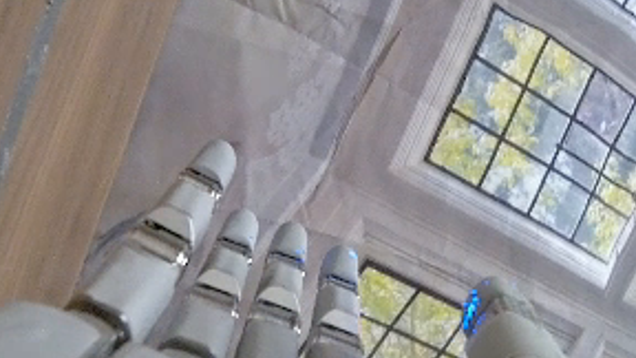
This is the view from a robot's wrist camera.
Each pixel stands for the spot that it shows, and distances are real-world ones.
the spot at pixel (71, 277) to the spot at pixel (367, 9) dist: 14.7 inches
distance from camera to the spot at pixel (615, 109): 22.9 inches
the spot at pixel (71, 277) camera distance: 17.0 inches
the spot at pixel (133, 193) distance from lens: 18.8 inches
